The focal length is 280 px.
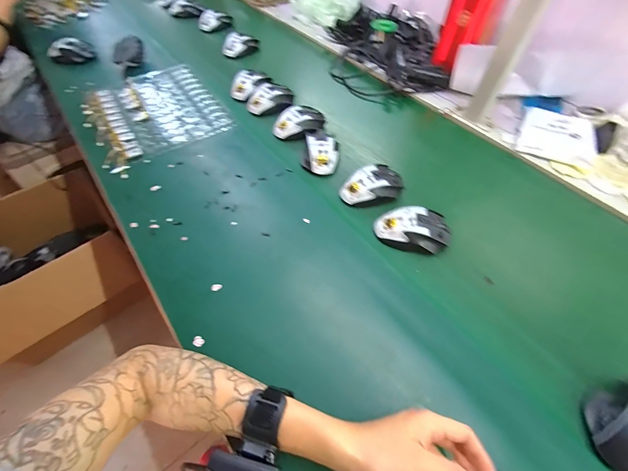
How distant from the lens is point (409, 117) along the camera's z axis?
2.669ft

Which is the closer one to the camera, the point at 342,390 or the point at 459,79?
the point at 342,390

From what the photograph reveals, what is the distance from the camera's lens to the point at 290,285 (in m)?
0.451

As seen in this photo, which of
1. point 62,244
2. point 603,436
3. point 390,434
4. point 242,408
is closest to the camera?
point 390,434

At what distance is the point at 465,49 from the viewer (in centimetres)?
63.3

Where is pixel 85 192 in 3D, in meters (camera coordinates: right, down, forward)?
(-0.877, -0.167, 1.091)

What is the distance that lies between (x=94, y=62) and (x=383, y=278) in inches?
39.03

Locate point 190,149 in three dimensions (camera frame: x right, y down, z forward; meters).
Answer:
(-0.251, -0.174, 0.579)

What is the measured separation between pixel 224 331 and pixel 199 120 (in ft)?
1.537

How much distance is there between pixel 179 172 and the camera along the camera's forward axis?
1.768 ft

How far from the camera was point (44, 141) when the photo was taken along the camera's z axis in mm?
1003

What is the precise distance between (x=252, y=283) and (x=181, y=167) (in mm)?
280

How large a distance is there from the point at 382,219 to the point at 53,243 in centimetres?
132.6

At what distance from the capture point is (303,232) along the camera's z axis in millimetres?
476

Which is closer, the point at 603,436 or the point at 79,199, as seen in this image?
the point at 603,436

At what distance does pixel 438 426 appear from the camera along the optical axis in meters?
0.259

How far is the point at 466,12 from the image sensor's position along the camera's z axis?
638 mm

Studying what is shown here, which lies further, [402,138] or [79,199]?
[79,199]

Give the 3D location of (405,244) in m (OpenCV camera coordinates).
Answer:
(0.141, 0.014, 0.438)

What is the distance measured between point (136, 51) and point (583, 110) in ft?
3.694

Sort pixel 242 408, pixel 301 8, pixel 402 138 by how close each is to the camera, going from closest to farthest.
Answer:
pixel 242 408 → pixel 402 138 → pixel 301 8

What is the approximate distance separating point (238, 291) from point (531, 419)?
1.334 feet

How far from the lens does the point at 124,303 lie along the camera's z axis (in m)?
1.137
